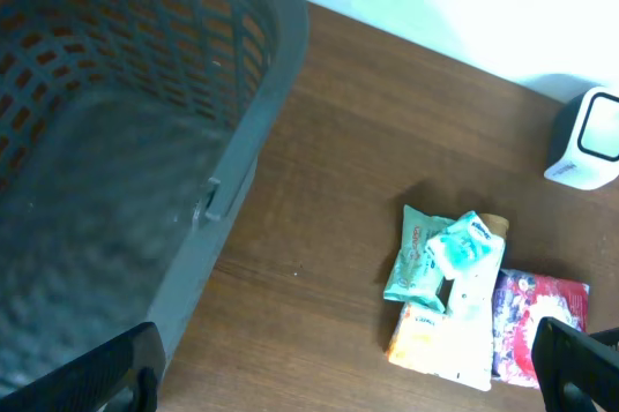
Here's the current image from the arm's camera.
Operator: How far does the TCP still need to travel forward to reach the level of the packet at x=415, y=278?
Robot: 30.6 cm
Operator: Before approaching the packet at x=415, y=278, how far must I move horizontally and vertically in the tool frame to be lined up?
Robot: Right by 7.9 cm, down by 20.8 cm
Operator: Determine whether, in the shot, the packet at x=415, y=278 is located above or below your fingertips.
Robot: Above
